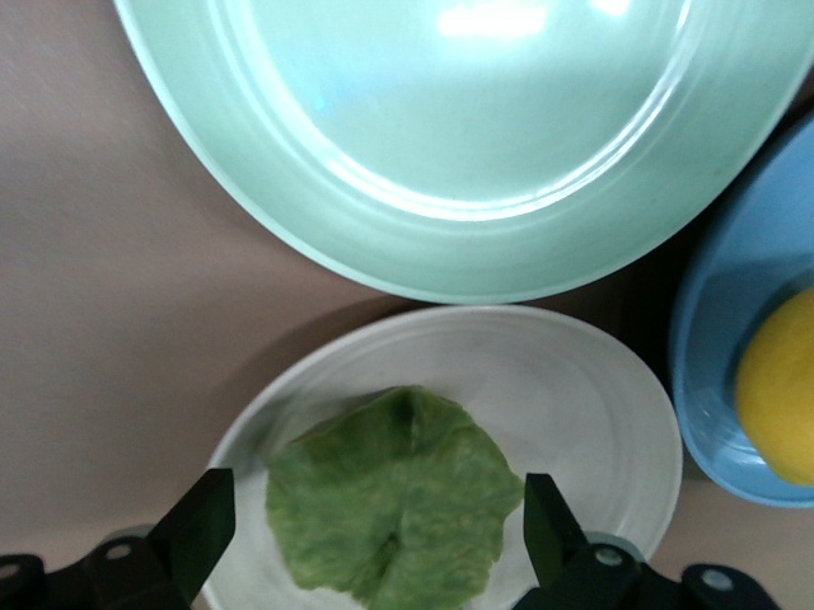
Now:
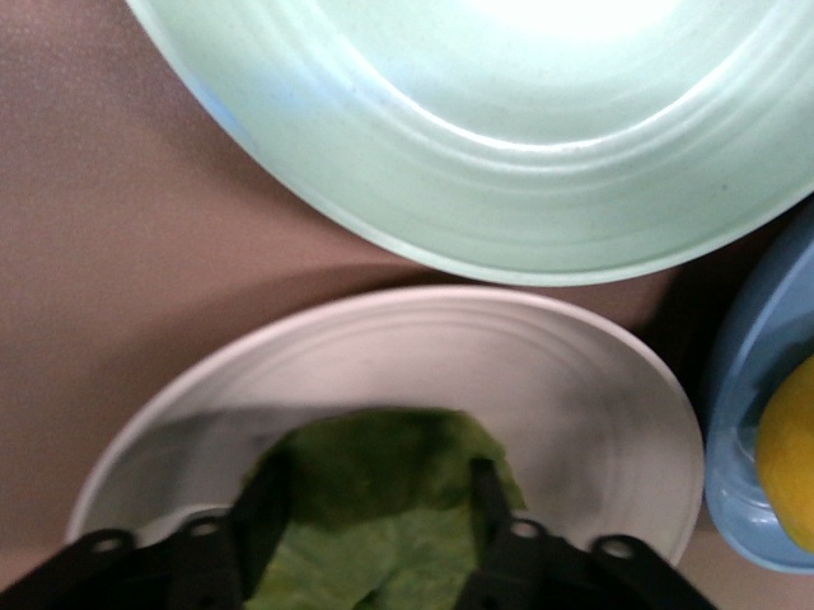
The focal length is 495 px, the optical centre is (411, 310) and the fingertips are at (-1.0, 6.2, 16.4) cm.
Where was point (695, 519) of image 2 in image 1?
[681, 470]
